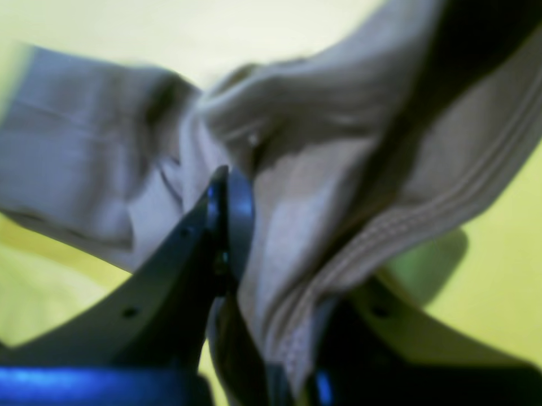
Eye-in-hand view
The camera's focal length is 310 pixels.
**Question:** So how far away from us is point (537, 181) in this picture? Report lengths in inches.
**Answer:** 9.5 in.

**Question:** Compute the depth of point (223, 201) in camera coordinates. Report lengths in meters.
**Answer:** 0.098 m.

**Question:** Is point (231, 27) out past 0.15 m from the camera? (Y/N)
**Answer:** Y.

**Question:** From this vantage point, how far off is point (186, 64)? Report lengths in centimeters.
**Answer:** 29.3 cm.

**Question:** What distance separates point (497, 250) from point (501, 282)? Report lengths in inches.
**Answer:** 0.9 in.

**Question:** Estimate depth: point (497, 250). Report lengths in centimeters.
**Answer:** 23.5 cm.

